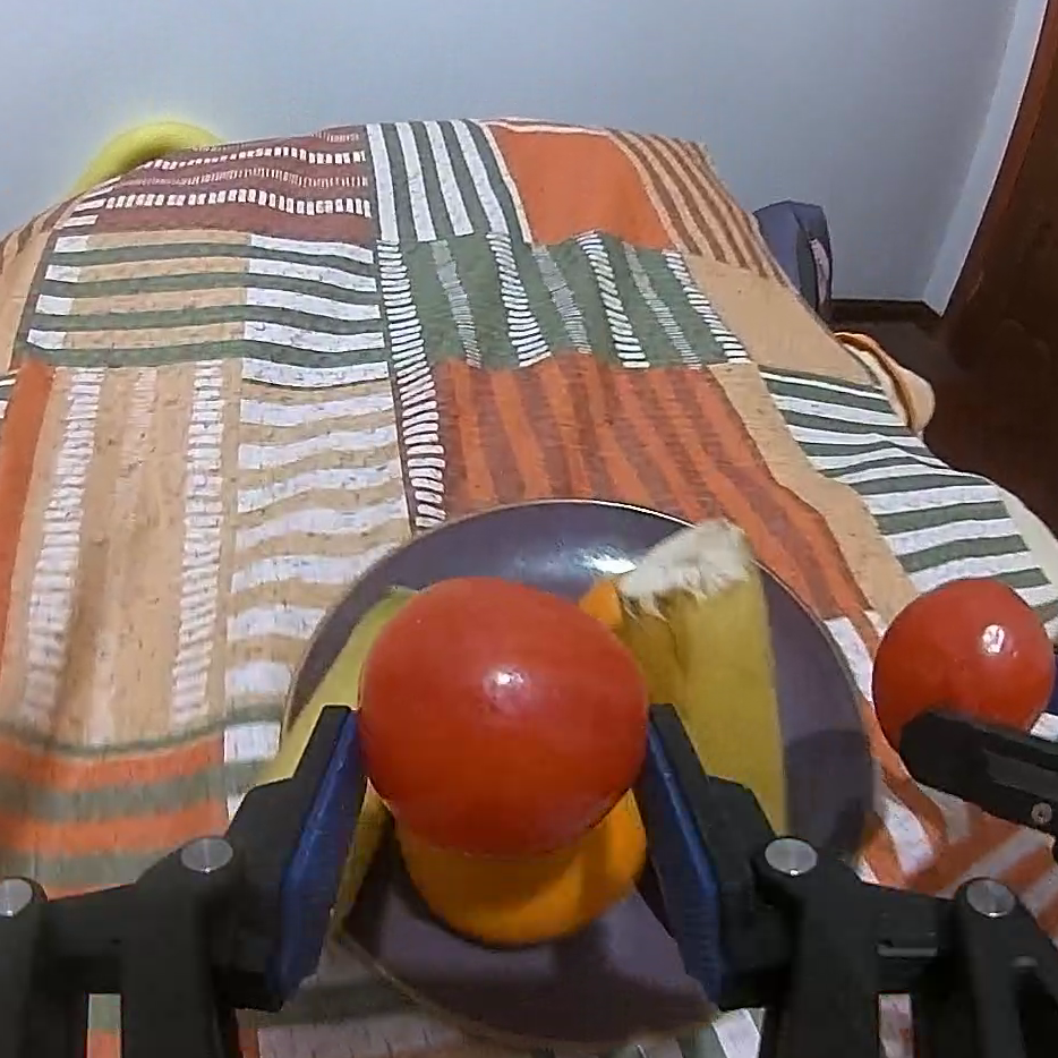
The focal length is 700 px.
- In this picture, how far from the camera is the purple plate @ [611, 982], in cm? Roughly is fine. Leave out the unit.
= 17
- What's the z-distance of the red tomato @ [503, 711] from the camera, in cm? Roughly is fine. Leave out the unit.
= 10
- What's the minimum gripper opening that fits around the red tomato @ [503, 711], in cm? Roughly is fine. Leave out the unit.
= 4
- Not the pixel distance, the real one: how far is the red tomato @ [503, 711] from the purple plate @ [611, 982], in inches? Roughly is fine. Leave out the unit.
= 5
